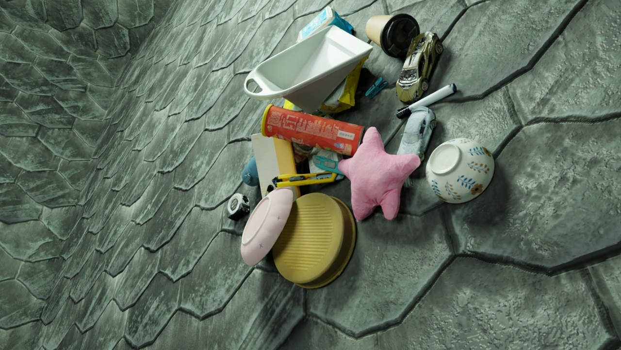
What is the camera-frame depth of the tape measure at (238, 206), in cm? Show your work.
Edges: (236, 193), (236, 220)
Real size across the line of sight ≈ 7.6 cm
Size in pixels = 220 - 193 = 27 px
Focal length ≈ 450 px
Distance = focal length * real size / size in pixels = 450 * 7.6 / 27 = 126.7 cm
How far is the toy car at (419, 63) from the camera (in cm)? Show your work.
Edges: (432, 32), (404, 102)
Real size across the line of sight ≈ 15.6 cm
Size in pixels = sqrt((432 - 404)^2 + (102 - 32)^2) = 75 px
Distance = focal length * real size / size in pixels = 450 * 15.6 / 75 = 93.6 cm
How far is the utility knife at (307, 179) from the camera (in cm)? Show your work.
Edges: (272, 181), (343, 176)
Real size across the line of sight ≈ 15.8 cm
Size in pixels = sqrt((343 - 272)^2 + (181 - 176)^2) = 71 px
Distance = focal length * real size / size in pixels = 450 * 15.8 / 71 = 100.1 cm
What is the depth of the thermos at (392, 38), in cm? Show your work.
Edges: (365, 32), (420, 32)
Real size across the line of sight ≈ 12.2 cm
Size in pixels = 420 - 365 = 55 px
Distance = focal length * real size / size in pixels = 450 * 12.2 / 55 = 99.8 cm
